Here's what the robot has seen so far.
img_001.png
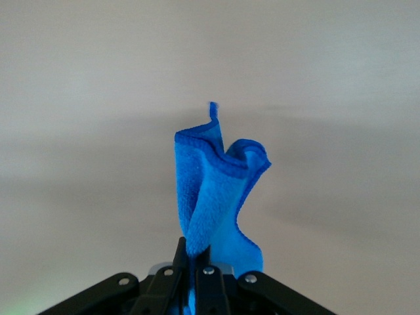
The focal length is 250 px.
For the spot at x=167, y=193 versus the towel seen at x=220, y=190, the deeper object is the spot at x=167, y=193.
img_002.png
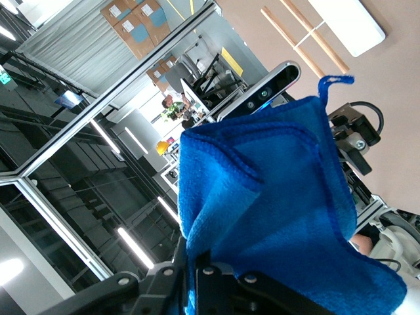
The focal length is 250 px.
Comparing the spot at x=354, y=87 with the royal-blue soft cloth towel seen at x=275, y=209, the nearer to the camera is the royal-blue soft cloth towel seen at x=275, y=209.
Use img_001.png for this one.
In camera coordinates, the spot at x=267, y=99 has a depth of 34.8 centimetres.
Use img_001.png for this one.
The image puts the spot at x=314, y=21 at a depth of 31.1 centimetres.
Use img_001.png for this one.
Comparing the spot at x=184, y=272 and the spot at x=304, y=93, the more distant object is the spot at x=304, y=93.
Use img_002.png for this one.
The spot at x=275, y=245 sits 14.7 centimetres from the camera.
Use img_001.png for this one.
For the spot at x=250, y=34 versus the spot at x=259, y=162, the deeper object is the spot at x=250, y=34.
